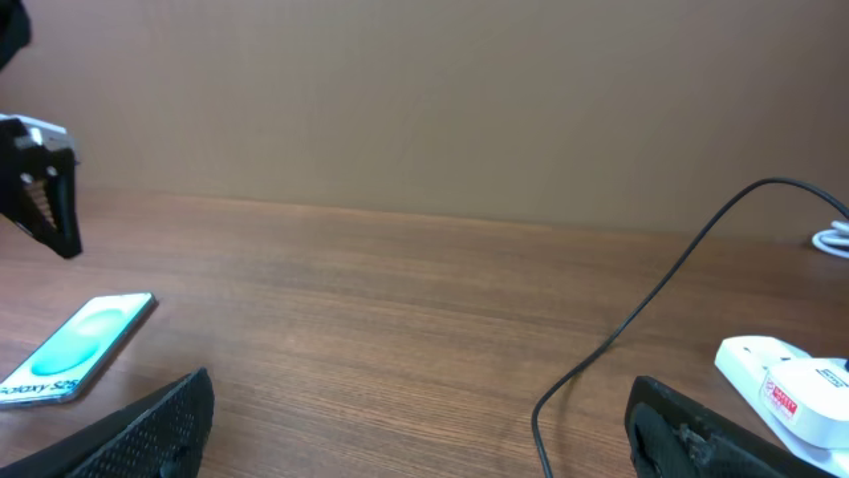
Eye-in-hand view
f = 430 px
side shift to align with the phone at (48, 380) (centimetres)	left: 30
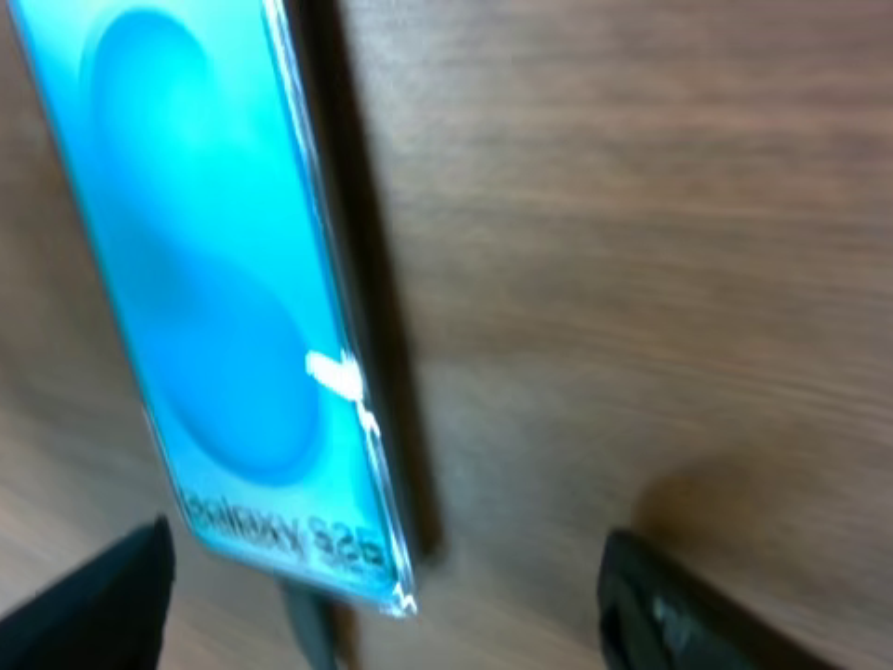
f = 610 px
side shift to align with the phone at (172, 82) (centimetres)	left: 4
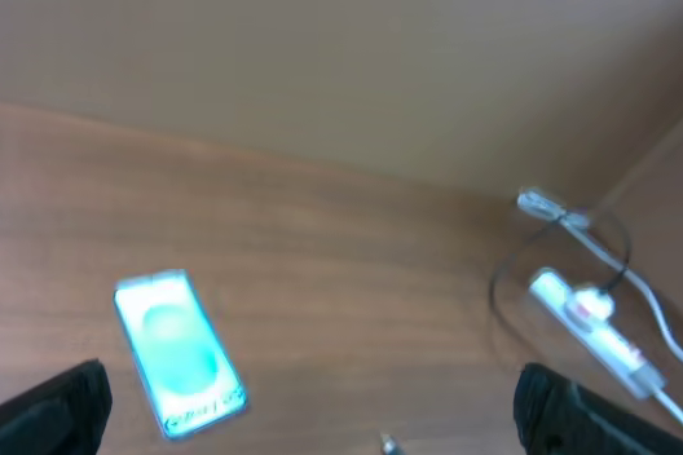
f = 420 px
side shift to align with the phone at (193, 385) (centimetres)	left: 10
